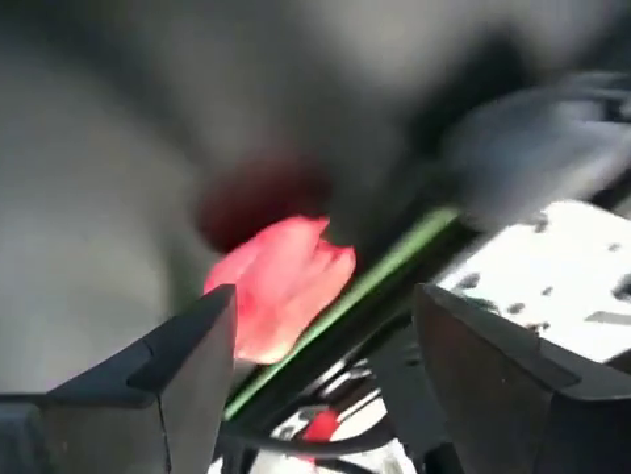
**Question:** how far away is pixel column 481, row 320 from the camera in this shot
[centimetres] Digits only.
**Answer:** 8.4

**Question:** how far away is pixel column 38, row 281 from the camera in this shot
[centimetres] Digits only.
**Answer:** 13.4

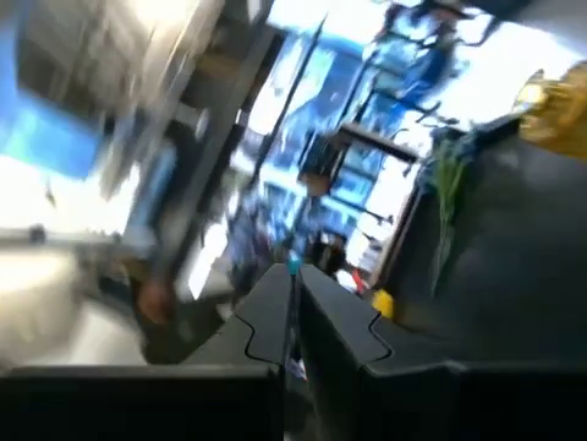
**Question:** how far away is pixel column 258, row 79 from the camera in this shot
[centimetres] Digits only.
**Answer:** 414.5

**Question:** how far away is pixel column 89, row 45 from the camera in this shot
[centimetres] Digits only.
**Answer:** 325.5

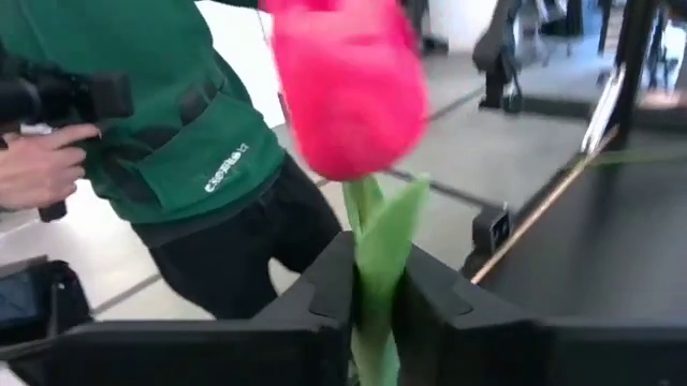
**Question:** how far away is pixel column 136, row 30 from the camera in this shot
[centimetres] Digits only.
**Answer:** 42.8

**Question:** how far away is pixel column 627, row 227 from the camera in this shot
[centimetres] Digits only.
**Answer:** 45.0

